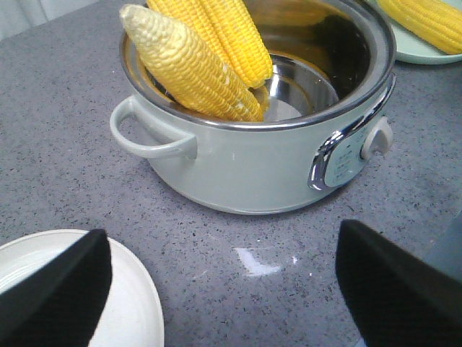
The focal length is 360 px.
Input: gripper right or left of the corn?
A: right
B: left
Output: A
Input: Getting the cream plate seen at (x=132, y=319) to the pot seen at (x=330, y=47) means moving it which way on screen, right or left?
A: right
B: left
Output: A
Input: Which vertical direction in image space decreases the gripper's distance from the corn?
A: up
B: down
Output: A
